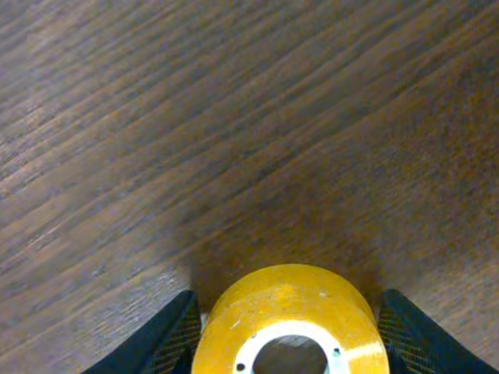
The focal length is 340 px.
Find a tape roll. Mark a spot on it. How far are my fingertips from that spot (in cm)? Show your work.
Where the fingertips would meet: at (290, 307), depth ≈ 9.5 cm
Tape roll: at (291, 299), depth ≈ 8.3 cm
Forward = object depth - fingertip depth = 8.3 - 9.5 = -1.2 cm
Right of the fingertips ≈ 0.0 cm
Down from the fingertips ≈ -0.6 cm
Straight-line distance = sqrt(forward^2 + right^2 + down^2) = sqrt((-1.2)^2 + 0.0^2 + (-0.6)^2) = 1.3 cm
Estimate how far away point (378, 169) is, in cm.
9.8
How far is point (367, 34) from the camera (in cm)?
9.3
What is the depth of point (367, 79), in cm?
9.4
